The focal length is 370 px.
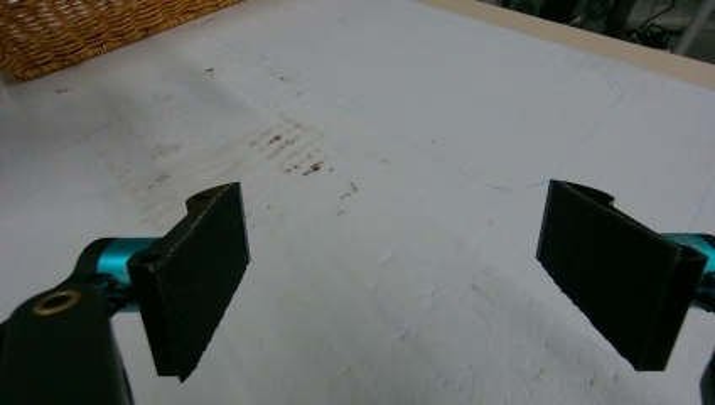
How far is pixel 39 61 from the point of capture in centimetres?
34.6

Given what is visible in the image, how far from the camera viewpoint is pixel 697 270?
2.43 inches

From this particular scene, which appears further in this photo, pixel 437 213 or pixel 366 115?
pixel 366 115

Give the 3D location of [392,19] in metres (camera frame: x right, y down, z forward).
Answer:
(0.038, -0.197, 0.395)

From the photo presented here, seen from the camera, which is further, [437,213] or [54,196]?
[54,196]

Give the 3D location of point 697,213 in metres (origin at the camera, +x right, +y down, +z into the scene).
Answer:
(0.188, 0.006, 0.201)

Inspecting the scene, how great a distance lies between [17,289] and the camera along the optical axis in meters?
0.195

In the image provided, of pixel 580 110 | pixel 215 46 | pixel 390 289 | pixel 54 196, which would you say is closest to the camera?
pixel 390 289

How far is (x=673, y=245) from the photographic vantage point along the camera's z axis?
6.2 cm

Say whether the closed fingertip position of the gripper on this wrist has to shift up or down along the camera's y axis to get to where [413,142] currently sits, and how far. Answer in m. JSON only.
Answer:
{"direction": "up", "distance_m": 0.048}

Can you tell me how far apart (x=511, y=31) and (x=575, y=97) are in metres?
0.120

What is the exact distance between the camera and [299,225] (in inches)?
8.37

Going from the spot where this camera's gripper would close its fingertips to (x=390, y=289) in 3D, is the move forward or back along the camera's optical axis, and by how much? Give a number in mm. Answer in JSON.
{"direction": "forward", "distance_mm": 70}

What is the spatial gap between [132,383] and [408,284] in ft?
0.432

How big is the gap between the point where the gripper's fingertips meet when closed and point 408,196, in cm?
11.3

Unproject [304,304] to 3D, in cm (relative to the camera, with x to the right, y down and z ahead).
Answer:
(-2.6, 5.0, 17.9)

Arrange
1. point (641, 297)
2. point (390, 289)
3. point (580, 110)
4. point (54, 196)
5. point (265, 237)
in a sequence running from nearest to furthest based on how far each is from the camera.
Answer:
point (641, 297)
point (390, 289)
point (265, 237)
point (54, 196)
point (580, 110)

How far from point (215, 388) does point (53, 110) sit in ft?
0.987

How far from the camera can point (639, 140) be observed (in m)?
0.243

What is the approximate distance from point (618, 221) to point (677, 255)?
0.044 ft

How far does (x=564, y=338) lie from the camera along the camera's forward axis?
161mm

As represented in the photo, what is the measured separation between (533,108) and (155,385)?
0.289 m

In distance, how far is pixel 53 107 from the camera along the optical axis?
12.50 inches

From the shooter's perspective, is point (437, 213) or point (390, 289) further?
point (437, 213)

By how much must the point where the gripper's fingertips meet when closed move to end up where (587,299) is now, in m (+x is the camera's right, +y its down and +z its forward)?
(0.044, 0.016, -0.029)

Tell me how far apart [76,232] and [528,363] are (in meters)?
0.256

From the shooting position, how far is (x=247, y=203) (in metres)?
0.227
